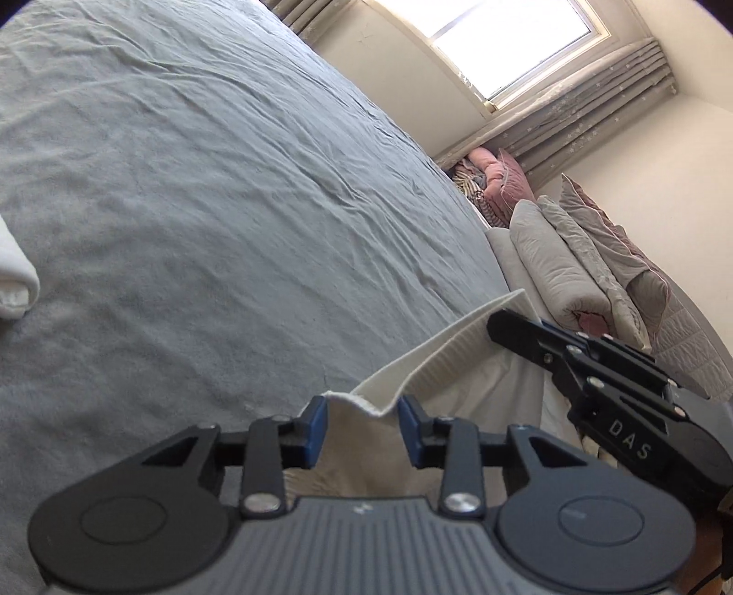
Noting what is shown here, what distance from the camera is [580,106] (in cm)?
170.4

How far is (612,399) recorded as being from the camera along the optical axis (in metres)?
0.104

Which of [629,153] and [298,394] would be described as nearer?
[298,394]

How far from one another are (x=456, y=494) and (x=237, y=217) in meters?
0.233

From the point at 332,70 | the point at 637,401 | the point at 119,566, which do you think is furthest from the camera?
the point at 332,70

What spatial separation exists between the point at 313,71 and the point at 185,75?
0.650 meters

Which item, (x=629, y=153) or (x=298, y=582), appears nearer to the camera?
(x=298, y=582)

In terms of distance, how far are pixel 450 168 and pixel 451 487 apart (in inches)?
95.80

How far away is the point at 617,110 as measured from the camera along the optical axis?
165.8cm

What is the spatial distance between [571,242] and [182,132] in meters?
1.099

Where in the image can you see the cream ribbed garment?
[440, 347]

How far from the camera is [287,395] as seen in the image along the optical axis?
18.9cm

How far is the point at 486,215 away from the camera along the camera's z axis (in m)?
1.799

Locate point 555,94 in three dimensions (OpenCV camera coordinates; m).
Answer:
(1.320, -1.545, 1.655)

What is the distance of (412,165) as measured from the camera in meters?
0.869

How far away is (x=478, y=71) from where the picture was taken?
192.8 centimetres

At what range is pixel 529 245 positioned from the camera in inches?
39.00

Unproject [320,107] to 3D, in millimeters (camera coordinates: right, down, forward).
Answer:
(-80, -419, 571)
